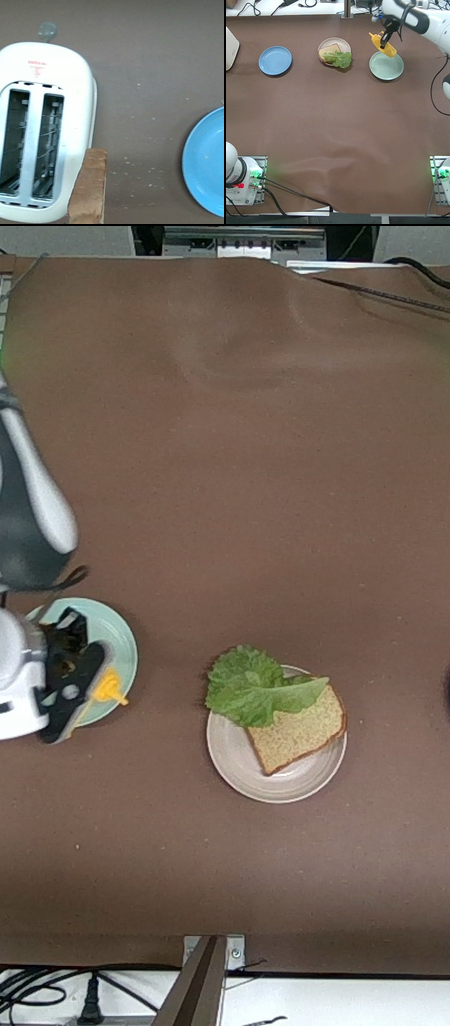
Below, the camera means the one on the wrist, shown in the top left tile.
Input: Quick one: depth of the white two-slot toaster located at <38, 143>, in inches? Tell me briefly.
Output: The distance from the camera to the white two-slot toaster located at <38, 143> is 13.9 inches.
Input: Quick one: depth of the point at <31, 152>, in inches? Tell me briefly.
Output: The distance from the camera to the point at <31, 152> is 13.8 inches.
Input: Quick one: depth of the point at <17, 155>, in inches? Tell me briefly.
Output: The distance from the camera to the point at <17, 155> is 15.8 inches.
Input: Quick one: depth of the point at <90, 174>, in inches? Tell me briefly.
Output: The distance from the camera to the point at <90, 174> is 7.7 inches.
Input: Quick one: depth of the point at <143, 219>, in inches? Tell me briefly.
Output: The distance from the camera to the point at <143, 219> is 20.3 inches.
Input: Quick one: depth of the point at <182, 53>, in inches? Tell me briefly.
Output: The distance from the camera to the point at <182, 53> is 20.6 inches.
